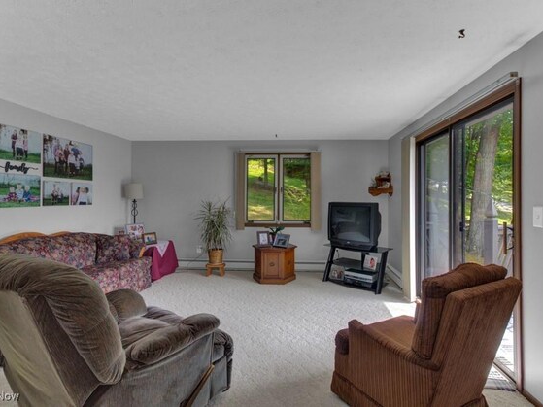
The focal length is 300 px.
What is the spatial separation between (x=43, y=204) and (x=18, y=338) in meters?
3.08

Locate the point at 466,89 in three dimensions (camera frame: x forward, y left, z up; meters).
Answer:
(2.62, -1.75, 1.02)

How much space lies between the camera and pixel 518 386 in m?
1.97

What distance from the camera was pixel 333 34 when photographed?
1.86 metres

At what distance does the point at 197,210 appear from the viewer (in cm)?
536

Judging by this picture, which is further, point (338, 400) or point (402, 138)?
point (402, 138)

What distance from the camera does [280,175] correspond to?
5295 millimetres

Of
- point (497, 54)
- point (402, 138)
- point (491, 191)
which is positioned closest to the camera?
point (497, 54)

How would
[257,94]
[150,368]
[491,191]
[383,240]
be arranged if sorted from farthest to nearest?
1. [383,240]
2. [257,94]
3. [491,191]
4. [150,368]

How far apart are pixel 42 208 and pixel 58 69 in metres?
2.03

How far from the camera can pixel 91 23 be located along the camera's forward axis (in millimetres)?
1787

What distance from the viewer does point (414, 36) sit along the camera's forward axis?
1.87 m

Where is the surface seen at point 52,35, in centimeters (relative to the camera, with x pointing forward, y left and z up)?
(191, 139, 107)

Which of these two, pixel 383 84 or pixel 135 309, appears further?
pixel 383 84

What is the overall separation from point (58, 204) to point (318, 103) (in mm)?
3538

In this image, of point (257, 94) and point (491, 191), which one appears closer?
point (491, 191)

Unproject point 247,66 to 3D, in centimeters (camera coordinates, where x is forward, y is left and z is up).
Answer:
(233, 19, 108)

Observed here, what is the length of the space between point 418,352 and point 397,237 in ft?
11.2

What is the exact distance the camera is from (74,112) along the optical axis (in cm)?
363

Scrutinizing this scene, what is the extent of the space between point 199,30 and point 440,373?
7.42 ft

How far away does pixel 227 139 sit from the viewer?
205 inches

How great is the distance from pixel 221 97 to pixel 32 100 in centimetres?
204

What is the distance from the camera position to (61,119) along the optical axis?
3.97 metres
